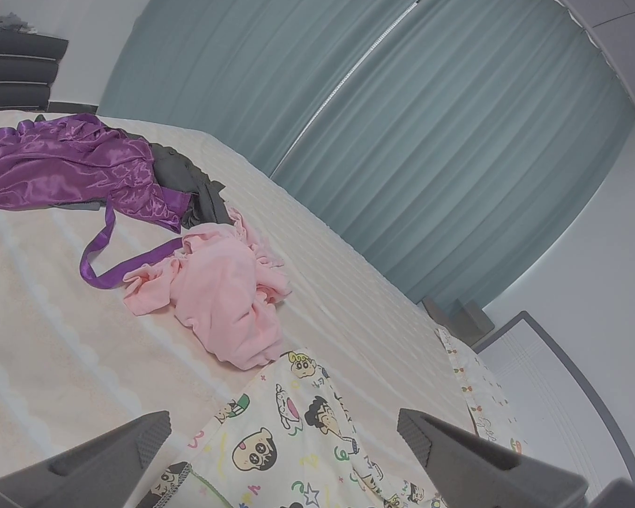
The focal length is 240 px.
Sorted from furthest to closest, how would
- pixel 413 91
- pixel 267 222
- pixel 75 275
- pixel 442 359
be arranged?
1. pixel 413 91
2. pixel 442 359
3. pixel 267 222
4. pixel 75 275

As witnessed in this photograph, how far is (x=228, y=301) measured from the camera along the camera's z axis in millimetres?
245

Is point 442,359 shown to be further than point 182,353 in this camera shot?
Yes

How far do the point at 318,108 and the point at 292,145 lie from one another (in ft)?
0.870

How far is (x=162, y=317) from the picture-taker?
234mm

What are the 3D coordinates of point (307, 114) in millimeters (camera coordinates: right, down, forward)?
(-39, -819, 1353)

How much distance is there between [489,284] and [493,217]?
1.511 ft

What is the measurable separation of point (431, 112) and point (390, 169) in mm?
420

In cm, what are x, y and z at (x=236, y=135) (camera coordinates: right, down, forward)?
(-48.4, -76.7, 143.0)

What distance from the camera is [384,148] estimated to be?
4.462 feet

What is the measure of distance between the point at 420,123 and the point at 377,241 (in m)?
0.735

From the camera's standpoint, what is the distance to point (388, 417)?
0.371 m

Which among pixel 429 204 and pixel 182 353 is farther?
pixel 429 204

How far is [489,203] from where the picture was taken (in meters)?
1.355

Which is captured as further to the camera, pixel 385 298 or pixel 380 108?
pixel 380 108

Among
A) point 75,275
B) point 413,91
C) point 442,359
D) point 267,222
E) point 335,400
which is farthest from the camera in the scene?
point 413,91

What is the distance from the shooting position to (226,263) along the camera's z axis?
0.877 feet

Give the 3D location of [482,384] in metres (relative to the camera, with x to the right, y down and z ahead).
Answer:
(0.644, 0.459, 0.750)

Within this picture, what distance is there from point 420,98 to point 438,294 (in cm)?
121.1

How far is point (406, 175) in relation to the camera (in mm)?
1386

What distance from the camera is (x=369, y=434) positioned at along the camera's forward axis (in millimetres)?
306

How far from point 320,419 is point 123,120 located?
99.2cm

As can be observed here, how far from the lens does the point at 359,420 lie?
31.8 cm
